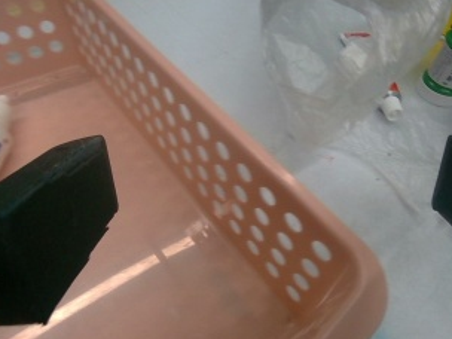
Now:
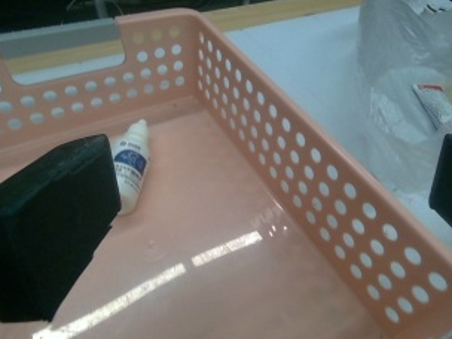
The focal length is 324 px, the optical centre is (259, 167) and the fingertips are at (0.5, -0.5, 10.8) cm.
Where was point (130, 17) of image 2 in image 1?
out of view
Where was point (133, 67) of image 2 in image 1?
out of view
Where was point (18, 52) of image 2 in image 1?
out of view
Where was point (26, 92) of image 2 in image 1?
out of view
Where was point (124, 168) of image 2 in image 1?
out of view
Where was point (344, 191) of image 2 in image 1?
[240, 174]
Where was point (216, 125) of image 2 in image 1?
[109, 100]
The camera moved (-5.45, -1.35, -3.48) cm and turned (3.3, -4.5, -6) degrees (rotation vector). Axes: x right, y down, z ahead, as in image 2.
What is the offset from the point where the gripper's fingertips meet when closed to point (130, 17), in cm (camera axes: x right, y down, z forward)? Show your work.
In image 1: out of view, so can't triangulate
Depth by eye ≈ 24.8 cm
Right of the camera ≈ -10.0 cm
Down from the camera ≈ -11.6 cm
Offset = (right, down, depth) − fingertips = (-10.0, -11.6, 24.8) − (0.5, -0.5, 10.8) = (-10.5, -11.1, 14.0) cm
Between the fingers? no
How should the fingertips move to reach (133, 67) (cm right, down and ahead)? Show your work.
In image 1: out of view, so can't triangulate
Depth by eye ≈ 26.7 cm
Right of the camera = (x − centre x) × depth / focal length = (133 − 259) × 26.7 / 324 = -10.4 cm
Down from the camera = (y − centre y) × depth / focal length = (67 − 167) × 26.7 / 324 = -8.2 cm
Offset = (right, down, depth) − fingertips = (-10.4, -8.2, 26.7) − (0.5, -0.5, 10.8) = (-10.9, -7.7, 15.9) cm
Between the fingers? no
